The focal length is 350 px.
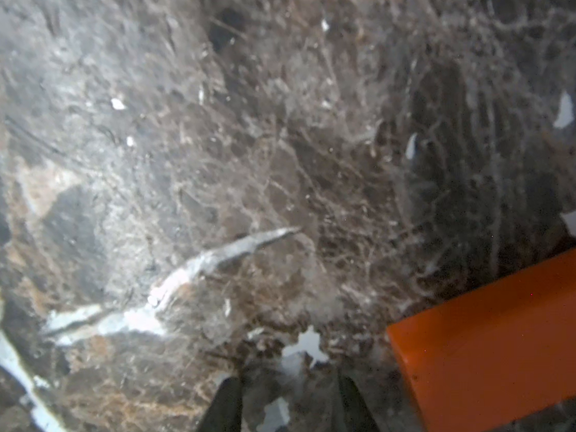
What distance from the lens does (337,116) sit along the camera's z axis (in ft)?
0.281

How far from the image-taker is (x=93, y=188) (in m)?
0.086

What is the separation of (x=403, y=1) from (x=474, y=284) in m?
0.073

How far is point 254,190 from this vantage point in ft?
0.292

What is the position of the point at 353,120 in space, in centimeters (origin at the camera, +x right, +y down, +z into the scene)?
(1.6, -2.3, 8.6)

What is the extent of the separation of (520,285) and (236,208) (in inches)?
3.00

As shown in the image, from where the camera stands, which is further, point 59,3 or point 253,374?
point 253,374

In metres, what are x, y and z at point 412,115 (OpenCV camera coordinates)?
(0.031, -0.024, 0.087)

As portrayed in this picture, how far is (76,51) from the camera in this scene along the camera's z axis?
0.078 m

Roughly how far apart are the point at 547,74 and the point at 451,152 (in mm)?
29

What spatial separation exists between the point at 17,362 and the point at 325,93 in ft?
0.353

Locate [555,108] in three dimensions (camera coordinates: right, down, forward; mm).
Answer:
(68, -26, 89)

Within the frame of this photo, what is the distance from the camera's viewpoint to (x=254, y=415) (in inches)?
4.18

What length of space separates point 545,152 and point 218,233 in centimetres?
8.8

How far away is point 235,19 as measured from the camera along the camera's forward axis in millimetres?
78

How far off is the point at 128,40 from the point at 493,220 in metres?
0.102

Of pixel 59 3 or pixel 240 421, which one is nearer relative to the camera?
pixel 59 3

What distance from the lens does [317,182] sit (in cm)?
9.0

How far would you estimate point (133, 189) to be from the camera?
8.7cm

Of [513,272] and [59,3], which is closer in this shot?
[59,3]

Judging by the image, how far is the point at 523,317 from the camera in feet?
0.287
